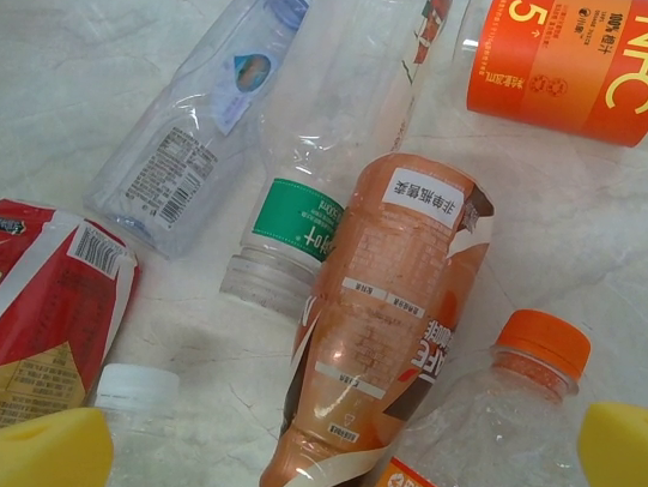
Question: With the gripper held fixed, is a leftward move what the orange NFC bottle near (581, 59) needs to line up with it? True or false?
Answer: true

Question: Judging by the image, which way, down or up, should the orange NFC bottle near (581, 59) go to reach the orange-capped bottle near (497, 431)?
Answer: down

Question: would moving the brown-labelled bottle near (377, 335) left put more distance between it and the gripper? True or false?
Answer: false

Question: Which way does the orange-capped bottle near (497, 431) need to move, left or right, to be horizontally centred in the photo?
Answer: left

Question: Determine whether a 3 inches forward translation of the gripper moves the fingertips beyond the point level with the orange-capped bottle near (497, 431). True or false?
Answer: true

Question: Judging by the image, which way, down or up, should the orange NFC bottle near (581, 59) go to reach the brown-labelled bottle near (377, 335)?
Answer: down

